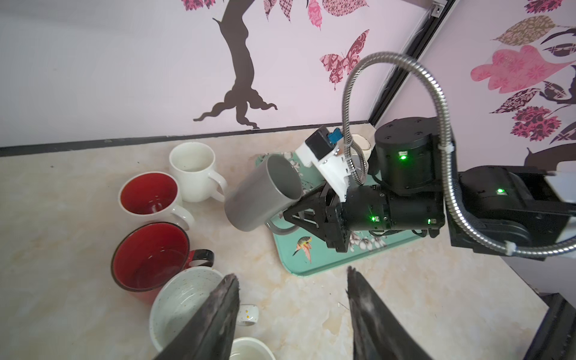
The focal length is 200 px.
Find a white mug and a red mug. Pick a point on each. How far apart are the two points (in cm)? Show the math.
White mug: at (193, 174), depth: about 36.5 cm
Red mug: at (149, 195), depth: about 36.4 cm
Gap in the image plane: about 8.6 cm
Depth gap = 36.5 - 36.4 = 0.1 cm
Straight-line distance = sqrt(gap in the image plane^2 + depth gap^2) = sqrt(8.6^2 + 0.1^2) = 8.6 cm
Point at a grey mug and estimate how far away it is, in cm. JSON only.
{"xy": [261, 199], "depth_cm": 28.8}
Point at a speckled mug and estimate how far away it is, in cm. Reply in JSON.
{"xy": [183, 298], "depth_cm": 29.9}
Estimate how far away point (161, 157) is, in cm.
47.3
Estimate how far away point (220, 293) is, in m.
0.079
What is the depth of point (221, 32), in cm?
45.2
